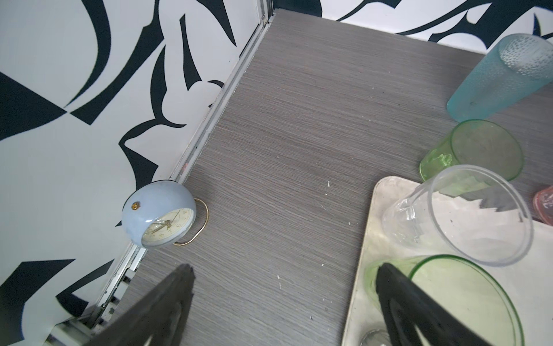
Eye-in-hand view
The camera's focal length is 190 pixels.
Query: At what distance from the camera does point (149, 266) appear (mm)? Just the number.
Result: 308
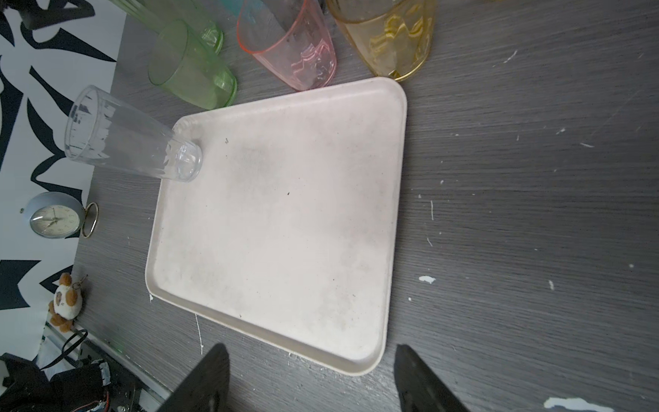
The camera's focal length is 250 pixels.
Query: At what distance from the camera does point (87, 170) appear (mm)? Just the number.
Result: 588
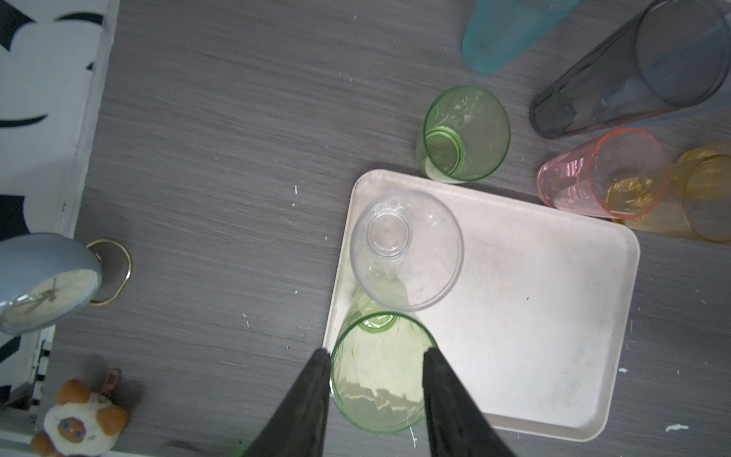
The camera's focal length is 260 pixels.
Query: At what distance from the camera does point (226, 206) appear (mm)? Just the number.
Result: 312
